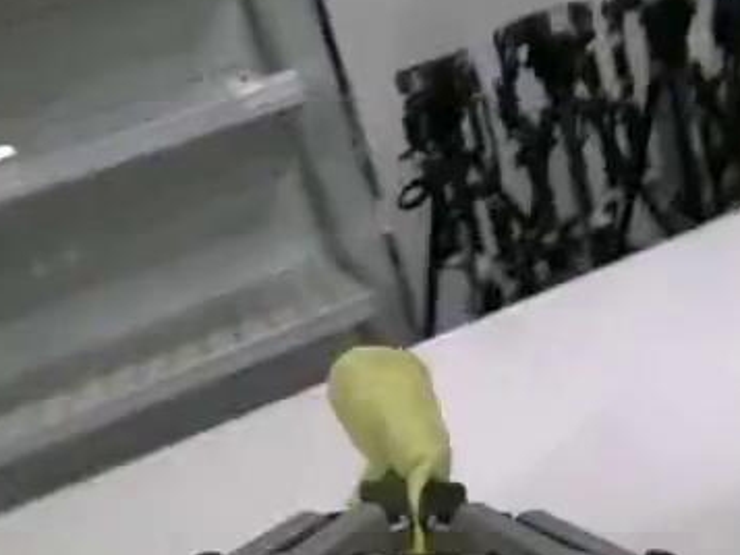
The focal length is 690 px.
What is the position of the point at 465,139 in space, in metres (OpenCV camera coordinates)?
(0.172, -0.247, 1.259)

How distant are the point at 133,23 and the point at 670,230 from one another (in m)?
1.185

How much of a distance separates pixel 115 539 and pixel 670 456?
1.303 feet

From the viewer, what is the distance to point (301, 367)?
147.8 centimetres

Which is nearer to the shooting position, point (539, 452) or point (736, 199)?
point (539, 452)

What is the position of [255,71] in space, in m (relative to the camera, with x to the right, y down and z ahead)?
(-0.230, -0.413, 1.412)

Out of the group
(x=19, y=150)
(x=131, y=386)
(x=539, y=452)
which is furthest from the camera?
(x=19, y=150)

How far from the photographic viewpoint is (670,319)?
576 millimetres

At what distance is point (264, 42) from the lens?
139.1 centimetres

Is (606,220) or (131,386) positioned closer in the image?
(131,386)

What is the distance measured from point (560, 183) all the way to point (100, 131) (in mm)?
911

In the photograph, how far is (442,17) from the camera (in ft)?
5.569

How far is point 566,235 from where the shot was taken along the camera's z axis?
4.502 ft

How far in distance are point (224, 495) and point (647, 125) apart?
4.416ft

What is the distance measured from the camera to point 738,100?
139.5cm

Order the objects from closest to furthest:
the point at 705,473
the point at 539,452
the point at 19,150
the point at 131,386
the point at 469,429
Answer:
the point at 705,473 < the point at 539,452 < the point at 469,429 < the point at 131,386 < the point at 19,150

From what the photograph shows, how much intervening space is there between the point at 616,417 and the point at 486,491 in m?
0.108

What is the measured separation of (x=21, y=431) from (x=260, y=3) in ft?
2.850

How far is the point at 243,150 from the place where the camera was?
1402 mm

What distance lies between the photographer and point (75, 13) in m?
1.303

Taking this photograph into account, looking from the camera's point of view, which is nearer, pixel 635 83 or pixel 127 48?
pixel 127 48

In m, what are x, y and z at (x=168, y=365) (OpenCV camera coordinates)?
(-0.329, 0.146, 1.114)

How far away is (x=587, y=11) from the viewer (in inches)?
55.53
